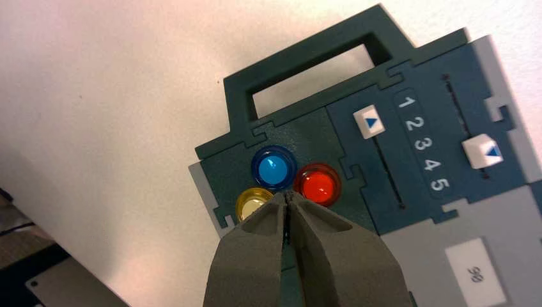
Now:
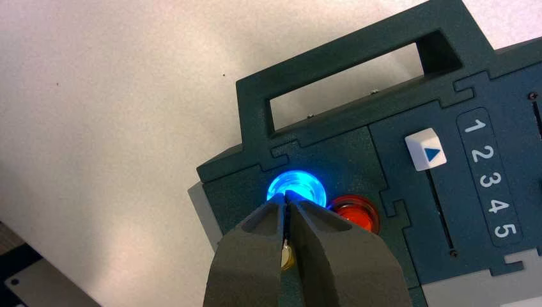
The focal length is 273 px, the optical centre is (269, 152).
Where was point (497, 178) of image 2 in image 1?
[428, 142]
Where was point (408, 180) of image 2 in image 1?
[360, 148]
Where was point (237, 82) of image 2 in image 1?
[224, 80]
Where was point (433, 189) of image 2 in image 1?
[380, 154]
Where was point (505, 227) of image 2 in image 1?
[439, 181]
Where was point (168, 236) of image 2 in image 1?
[173, 224]
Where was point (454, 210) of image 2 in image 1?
[399, 170]
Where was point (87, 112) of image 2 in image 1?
[104, 119]
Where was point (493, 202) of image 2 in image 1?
[427, 161]
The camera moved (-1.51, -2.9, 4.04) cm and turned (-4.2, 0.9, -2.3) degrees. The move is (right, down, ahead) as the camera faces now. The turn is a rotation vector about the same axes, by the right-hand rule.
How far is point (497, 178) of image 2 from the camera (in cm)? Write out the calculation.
In image 1: (428, 142)
Lens distortion: small
With the camera's turn undone = (428, 142) rotated by (4.2, -0.9, 2.3) degrees = (424, 128)
Parallax in x = 424 - 497 = -73 px
Pixels from centre = 424 - 269 = 155 px
Depth = (focal length × move right - pixels from centre × move ahead) / parallax = (273 × (-1.51) - 155 × 4.04) / (-73) = (-412.23 - 626.2) / (-73) = -1038.43 / (-73) = 14.2 cm
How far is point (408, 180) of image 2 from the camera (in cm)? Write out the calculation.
In image 1: (360, 148)
Lens distortion: small
With the camera's turn undone = (360, 148) rotated by (4.2, -0.9, 2.3) degrees = (356, 132)
Parallax in x = 356 - 408 = -52 px
Pixels from centre = 356 - 269 = 87 px
Depth = (focal length × move right - pixels from centre × move ahead) / parallax = (273 × (-1.51) - 87 × 4.04) / (-52) = (-412.23 - 351.48) / (-52) = -763.71 / (-52) = 14.7 cm
